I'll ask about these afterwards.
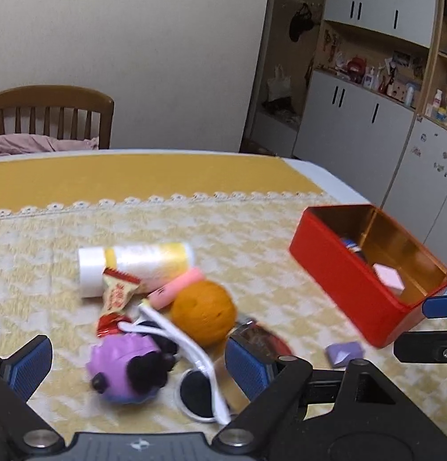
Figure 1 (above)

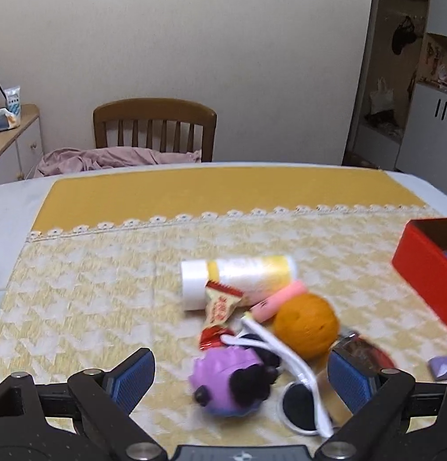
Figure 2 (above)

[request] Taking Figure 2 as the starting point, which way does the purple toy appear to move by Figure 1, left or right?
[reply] left
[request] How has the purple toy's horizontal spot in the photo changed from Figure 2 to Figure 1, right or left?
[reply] left
